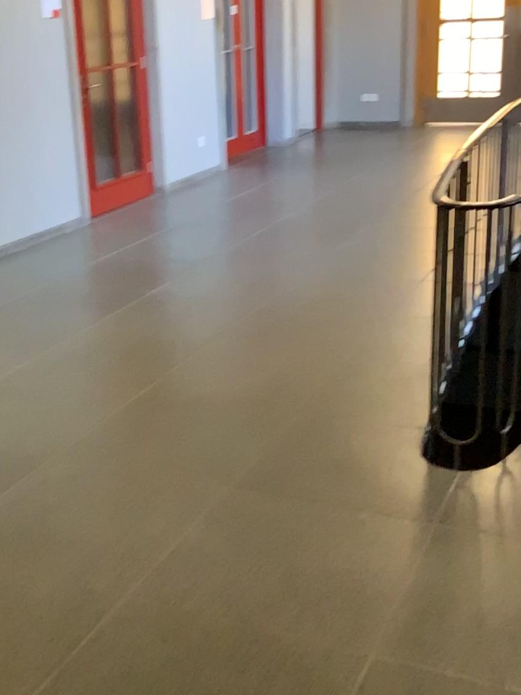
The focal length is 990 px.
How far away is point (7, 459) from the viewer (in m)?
3.52

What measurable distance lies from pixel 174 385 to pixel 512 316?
1.45m

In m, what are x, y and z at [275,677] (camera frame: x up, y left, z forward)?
(-0.78, -0.04, 2.37)

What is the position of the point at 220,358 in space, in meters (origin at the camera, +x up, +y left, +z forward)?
(-0.05, 0.18, 4.48)

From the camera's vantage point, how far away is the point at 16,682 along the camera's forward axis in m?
2.36

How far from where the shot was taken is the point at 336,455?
3.50 m

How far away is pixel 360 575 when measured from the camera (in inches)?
109

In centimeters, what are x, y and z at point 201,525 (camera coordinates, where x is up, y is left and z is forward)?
(-54, 18, 305)

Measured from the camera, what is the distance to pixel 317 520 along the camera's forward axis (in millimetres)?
3068

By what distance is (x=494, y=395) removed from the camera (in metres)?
3.36

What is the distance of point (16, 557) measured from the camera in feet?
9.50

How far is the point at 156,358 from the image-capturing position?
14.8 feet

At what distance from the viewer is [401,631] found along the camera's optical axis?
8.32 ft
